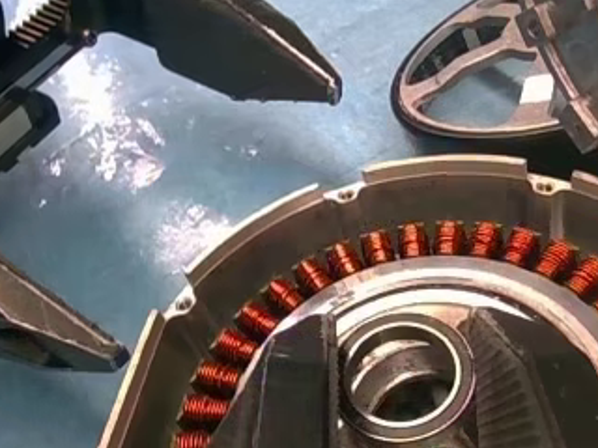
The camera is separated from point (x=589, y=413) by 7 centimetres.
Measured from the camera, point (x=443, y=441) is 9 centimetres away.
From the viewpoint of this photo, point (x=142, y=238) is 19 centimetres away.
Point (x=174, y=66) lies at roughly 20 centimetres from the camera.
